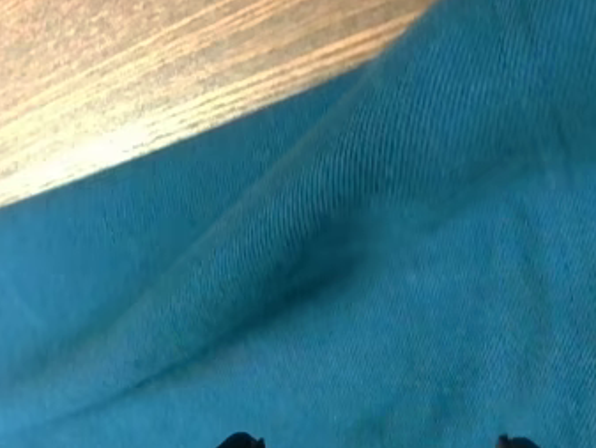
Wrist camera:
Q1. Along the viewing direction, how far away is the point at x=497, y=383 in inches?
A1. around 6.0 inches

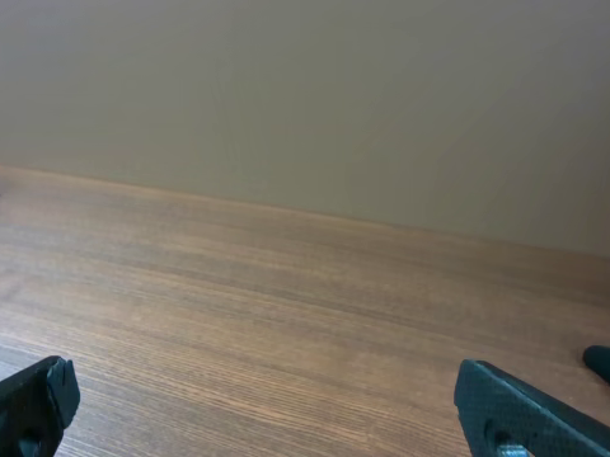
Q2. Along the viewing direction, how far away is the point at x=48, y=210 in inches?
A2. around 22.3 inches

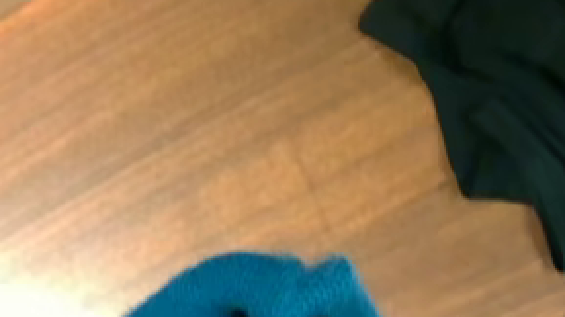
Q3. Along the viewing direction, how far away is the point at x=380, y=243 in inches?
A3. around 20.1 inches

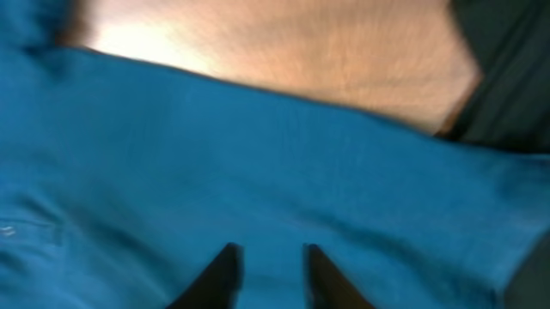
Q4. Along the viewing direction, how far away is the point at x=509, y=215 in inches?
A4. around 9.0 inches

